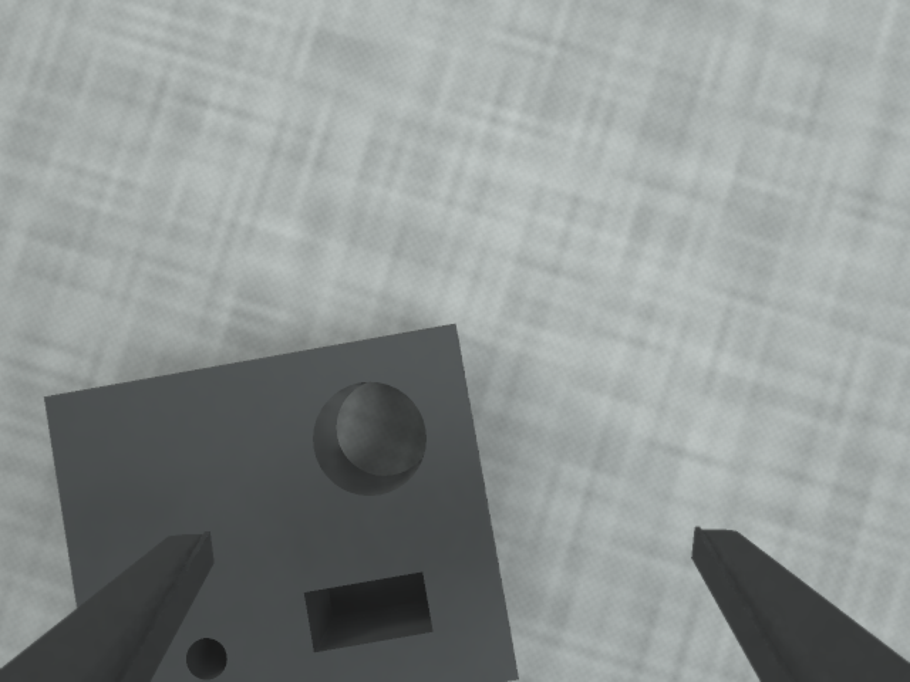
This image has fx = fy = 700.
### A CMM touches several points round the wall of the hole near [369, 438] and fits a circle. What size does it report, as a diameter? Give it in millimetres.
27

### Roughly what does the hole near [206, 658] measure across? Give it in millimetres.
10

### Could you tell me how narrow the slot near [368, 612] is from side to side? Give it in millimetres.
14

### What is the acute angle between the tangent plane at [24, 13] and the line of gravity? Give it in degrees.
90

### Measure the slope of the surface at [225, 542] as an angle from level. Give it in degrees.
0

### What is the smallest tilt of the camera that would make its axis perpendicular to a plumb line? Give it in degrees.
88

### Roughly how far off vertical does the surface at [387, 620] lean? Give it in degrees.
0

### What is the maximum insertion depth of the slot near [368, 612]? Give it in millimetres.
24

